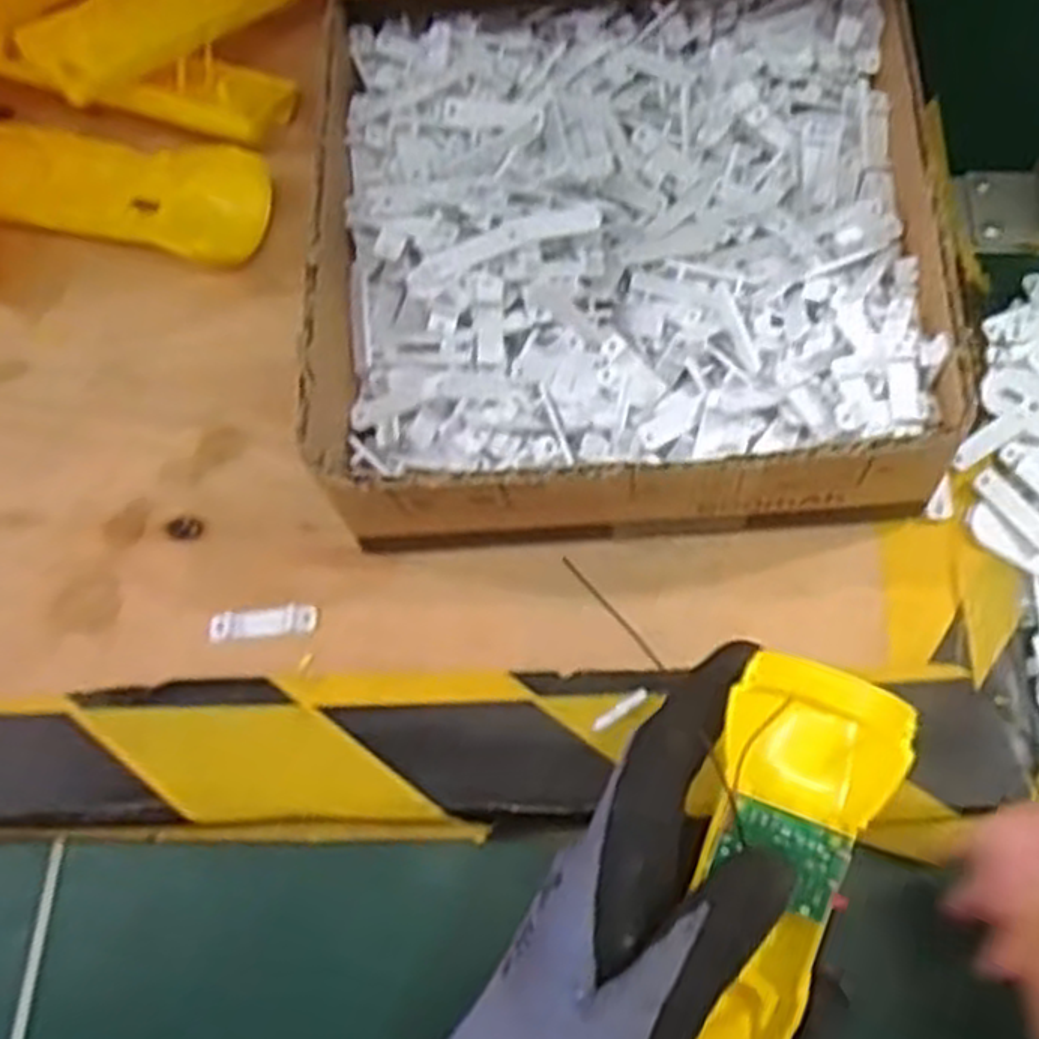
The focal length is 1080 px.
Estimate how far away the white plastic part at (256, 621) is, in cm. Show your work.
Edge pixels: (207, 628), (319, 618)
Actual size ≈ 4.0 cm
Size in the image = √((319 − 207)² + (628 − 618)²) = 112 px
Depth = focal length × actual size ÷ size in the image = 1080 × 4.0 ÷ 112 = 38.6 cm
